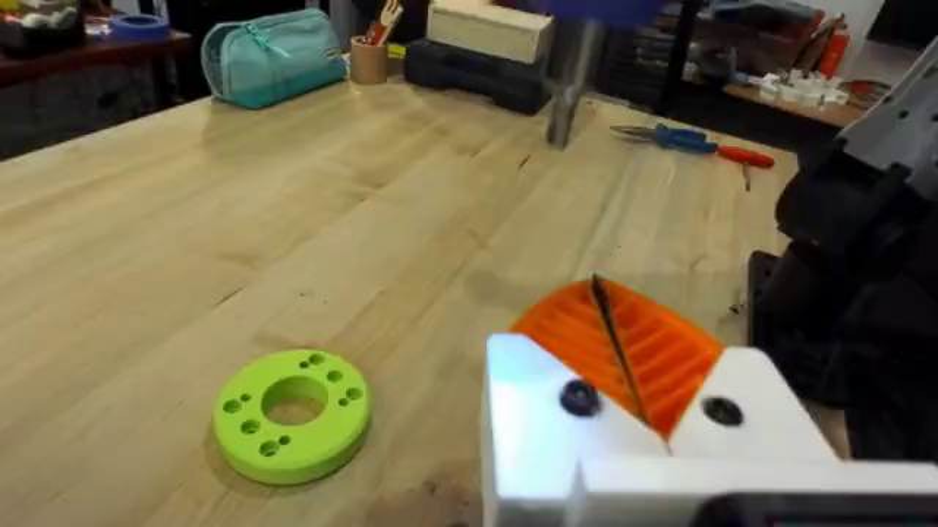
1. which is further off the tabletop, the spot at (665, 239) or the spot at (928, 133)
the spot at (928, 133)
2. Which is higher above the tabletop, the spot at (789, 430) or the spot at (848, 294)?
the spot at (789, 430)
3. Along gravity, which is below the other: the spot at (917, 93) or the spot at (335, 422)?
the spot at (335, 422)
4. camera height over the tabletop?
28.0 centimetres
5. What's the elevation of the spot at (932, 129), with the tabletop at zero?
18.6 centimetres
